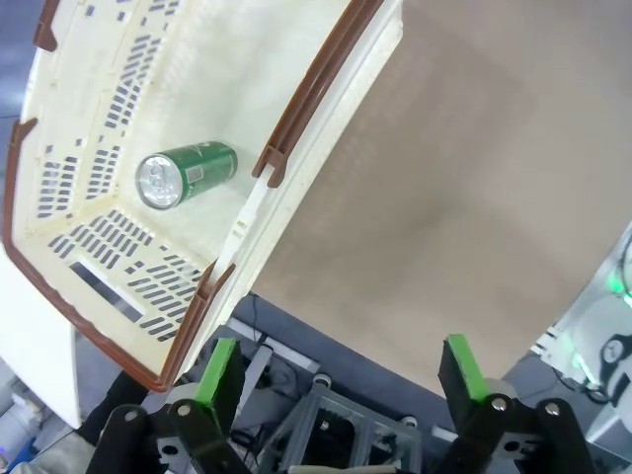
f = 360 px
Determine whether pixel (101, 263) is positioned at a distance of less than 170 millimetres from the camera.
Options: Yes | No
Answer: No
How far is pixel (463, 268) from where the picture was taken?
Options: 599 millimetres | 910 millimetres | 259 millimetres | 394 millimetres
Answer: 394 millimetres
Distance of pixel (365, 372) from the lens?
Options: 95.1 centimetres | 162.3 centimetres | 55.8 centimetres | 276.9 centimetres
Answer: 162.3 centimetres
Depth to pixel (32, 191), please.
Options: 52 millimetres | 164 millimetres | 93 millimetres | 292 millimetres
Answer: 292 millimetres
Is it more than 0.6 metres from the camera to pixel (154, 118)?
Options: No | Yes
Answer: No
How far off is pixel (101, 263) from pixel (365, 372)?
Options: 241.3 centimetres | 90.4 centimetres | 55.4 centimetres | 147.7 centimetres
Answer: 147.7 centimetres
